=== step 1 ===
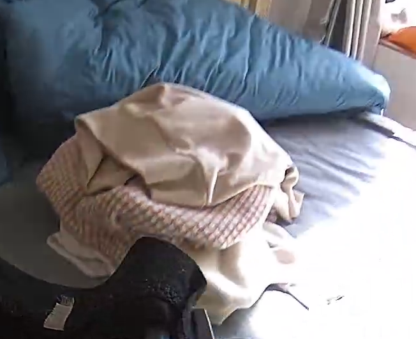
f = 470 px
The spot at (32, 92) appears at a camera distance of 89.5 centimetres.
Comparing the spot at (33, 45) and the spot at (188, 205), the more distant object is the spot at (33, 45).
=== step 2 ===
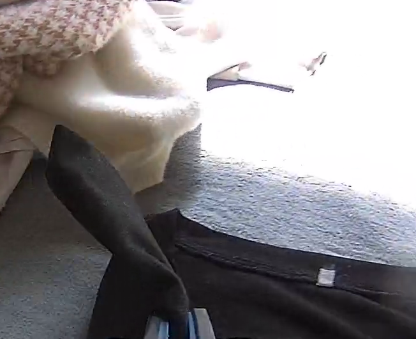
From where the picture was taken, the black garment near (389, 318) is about 24.0 centimetres away.
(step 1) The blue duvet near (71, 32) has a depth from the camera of 96.3 centimetres.
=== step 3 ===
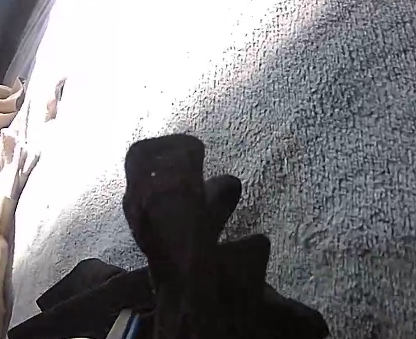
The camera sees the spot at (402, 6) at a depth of 13.0 centimetres.
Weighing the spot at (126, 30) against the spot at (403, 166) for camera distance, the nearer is the spot at (403, 166).
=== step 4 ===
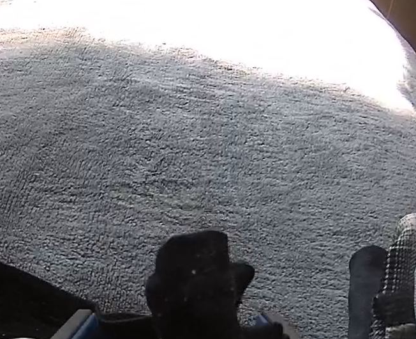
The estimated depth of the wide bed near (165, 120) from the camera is 33.9 centimetres.
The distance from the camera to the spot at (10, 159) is 28.4 centimetres.
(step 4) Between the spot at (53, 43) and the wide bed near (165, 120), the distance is 16.4 centimetres.
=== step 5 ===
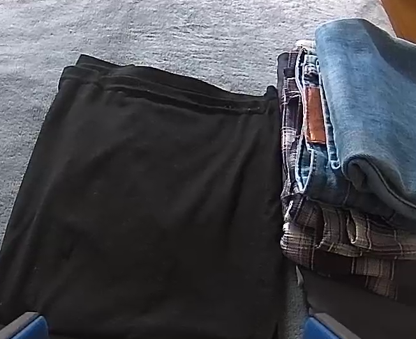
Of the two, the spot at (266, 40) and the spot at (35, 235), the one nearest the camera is the spot at (35, 235).
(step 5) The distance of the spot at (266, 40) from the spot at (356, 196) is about 30.0 centimetres.
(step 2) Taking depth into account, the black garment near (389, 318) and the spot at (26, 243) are 22.8 centimetres apart.
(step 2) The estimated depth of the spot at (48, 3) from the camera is 32.6 centimetres.
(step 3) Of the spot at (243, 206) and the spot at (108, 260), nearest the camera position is the spot at (243, 206).
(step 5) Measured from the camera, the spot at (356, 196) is 33.7 centimetres away.
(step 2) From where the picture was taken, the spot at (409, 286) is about 25.3 centimetres away.
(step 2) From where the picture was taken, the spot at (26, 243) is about 29.7 centimetres away.
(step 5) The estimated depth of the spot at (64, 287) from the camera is 36.2 centimetres.
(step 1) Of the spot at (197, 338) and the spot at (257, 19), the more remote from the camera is the spot at (257, 19).
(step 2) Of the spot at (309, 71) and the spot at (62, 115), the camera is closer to the spot at (62, 115).
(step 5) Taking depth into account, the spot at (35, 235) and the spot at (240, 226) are 17.6 centimetres apart.
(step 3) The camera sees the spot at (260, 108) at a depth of 17.2 centimetres.
